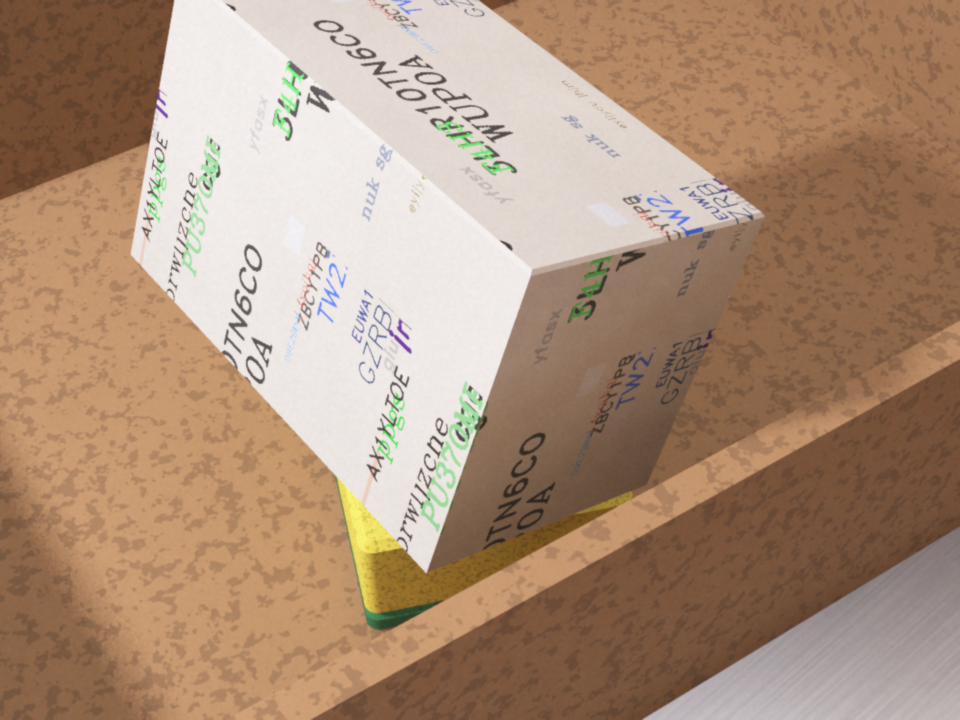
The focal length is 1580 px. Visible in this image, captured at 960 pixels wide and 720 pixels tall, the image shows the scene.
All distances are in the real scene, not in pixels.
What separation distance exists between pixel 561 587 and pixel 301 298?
8.4 cm

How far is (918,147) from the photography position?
498 mm

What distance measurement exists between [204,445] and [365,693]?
0.483ft

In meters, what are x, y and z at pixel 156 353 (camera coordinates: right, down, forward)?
(-0.090, -0.002, 0.440)

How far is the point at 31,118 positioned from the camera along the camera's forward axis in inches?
18.64

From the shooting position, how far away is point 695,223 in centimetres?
31.1

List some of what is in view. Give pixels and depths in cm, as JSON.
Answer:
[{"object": "box", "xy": [434, 255], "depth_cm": 29.8}]

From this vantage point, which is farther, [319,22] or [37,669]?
[37,669]

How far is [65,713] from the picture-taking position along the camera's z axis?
14.28 inches

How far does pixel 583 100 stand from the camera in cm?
34.2

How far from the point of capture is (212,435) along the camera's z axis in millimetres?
420

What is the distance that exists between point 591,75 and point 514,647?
26.8 cm

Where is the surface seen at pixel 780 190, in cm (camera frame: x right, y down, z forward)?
(9.2, -5.2, 48.5)

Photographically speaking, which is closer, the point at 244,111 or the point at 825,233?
the point at 244,111

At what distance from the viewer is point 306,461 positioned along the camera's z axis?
413mm

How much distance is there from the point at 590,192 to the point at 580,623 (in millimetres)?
86

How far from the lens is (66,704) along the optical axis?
364 millimetres

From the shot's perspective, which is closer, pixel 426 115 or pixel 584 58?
pixel 426 115
